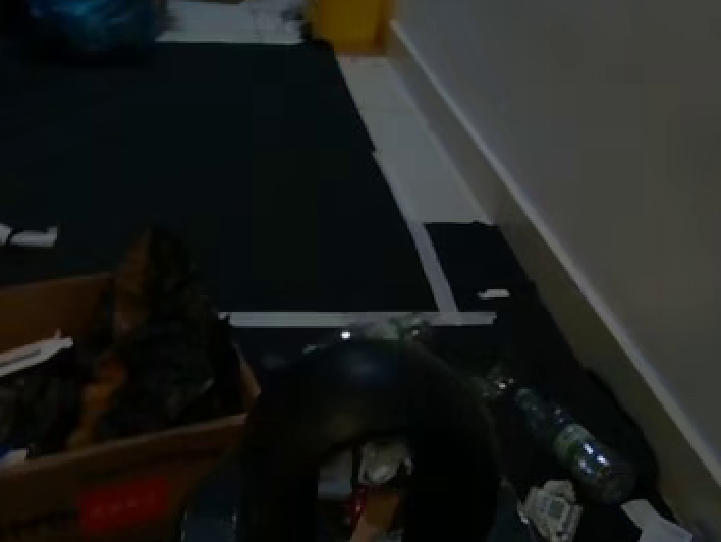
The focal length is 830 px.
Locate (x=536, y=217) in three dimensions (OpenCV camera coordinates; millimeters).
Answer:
(295, -92, 1464)

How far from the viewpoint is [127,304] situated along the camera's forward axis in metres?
0.971

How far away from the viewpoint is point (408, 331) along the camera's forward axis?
1233 millimetres

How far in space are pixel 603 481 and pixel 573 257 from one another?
42.0 cm

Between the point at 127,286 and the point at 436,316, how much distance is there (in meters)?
0.544

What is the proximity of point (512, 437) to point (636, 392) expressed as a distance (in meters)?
0.174

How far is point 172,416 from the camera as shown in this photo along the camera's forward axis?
84.2 centimetres

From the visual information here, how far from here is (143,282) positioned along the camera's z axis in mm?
968

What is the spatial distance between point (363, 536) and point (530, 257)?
675 millimetres

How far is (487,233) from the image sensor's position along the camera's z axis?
5.171 ft

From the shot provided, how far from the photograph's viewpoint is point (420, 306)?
4.467 ft

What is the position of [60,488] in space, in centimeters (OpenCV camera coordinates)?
(-30.0, 21.6, 79.0)

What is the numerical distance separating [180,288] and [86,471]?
0.249 m

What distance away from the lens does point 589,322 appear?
49.75 inches

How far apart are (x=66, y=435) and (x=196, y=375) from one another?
187mm

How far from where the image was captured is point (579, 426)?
1091 mm

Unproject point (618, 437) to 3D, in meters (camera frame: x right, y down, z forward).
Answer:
(0.330, 0.215, 1.110)

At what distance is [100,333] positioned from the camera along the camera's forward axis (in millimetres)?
973
